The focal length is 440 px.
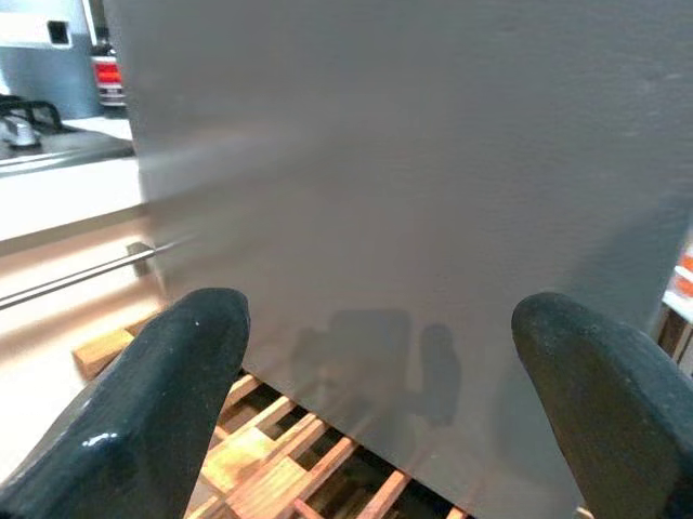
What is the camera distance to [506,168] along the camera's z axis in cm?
19.1

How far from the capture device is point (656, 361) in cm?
6.6

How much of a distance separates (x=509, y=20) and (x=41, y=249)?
15.34 inches

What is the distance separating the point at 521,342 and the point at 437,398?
0.560ft

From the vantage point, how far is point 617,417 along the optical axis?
6.8 centimetres

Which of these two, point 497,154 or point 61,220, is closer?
point 497,154

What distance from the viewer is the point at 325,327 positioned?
0.972 feet

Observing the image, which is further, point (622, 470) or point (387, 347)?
point (387, 347)

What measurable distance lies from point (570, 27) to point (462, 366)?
16.3cm

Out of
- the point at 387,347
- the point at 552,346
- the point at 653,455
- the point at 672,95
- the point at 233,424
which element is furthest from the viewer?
the point at 233,424

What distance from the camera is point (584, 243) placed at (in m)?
0.180

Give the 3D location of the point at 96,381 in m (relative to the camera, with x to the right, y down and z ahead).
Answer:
(-0.037, 0.018, 0.065)

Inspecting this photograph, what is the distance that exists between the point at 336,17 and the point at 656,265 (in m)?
0.179

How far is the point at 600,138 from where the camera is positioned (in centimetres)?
16.7

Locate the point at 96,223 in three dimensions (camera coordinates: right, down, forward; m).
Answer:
(-0.228, -0.035, 0.405)

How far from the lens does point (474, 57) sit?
0.184 meters

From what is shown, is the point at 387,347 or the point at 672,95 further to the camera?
the point at 387,347

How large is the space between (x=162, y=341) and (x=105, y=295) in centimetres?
41.9

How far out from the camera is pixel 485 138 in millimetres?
193

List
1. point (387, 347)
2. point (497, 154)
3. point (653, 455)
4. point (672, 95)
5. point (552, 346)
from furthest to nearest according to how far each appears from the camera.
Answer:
point (387, 347)
point (497, 154)
point (672, 95)
point (552, 346)
point (653, 455)

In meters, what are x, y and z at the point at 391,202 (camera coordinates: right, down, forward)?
(0.023, -0.030, 0.230)

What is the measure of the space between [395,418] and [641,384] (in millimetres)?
238

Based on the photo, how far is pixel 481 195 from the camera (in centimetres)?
20.1
